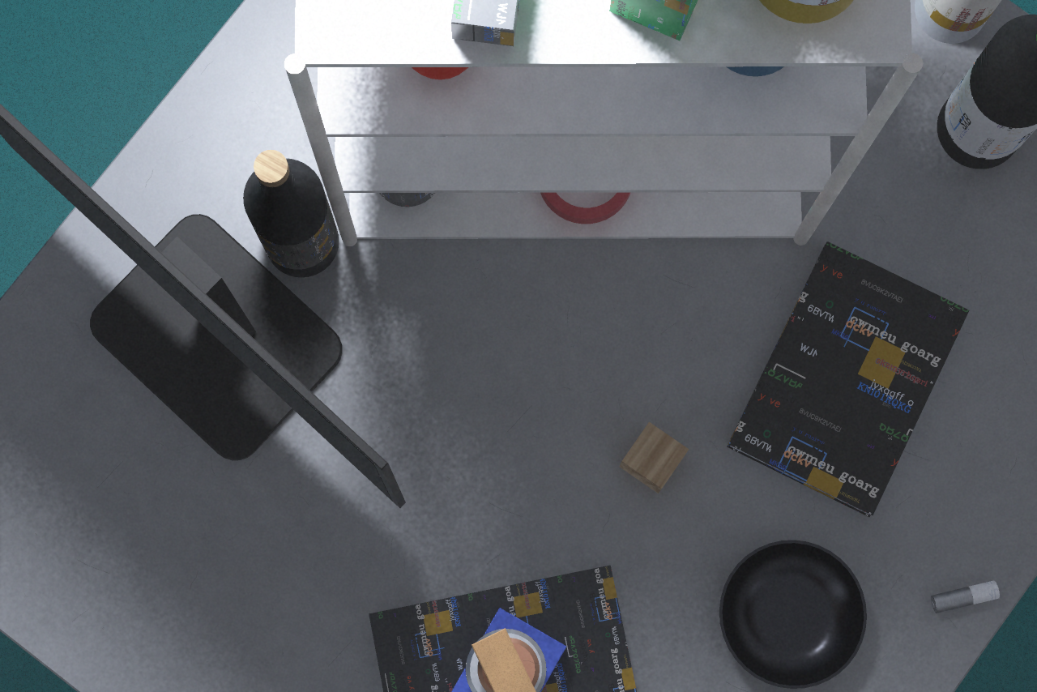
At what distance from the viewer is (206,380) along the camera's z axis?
2.118 meters

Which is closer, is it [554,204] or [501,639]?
[501,639]

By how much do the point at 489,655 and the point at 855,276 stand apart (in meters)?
0.655

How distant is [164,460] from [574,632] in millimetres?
446

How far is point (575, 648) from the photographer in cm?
207.3

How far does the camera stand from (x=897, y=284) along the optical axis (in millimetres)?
2132

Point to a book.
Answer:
(848, 379)

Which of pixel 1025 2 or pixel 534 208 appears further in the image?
pixel 1025 2

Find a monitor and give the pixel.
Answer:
(192, 350)

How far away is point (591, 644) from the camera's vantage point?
207.4cm

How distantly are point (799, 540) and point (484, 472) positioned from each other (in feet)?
1.050

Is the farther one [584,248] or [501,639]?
[584,248]

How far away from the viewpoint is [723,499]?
211.3cm

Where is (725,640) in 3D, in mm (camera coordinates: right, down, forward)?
(202, 288, 2055)

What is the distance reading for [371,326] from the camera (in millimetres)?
2140

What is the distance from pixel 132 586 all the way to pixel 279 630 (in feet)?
0.501

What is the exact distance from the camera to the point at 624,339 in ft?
7.020

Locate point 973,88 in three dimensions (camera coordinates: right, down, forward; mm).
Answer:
(436, -247, 2017)

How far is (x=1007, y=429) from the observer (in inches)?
83.76
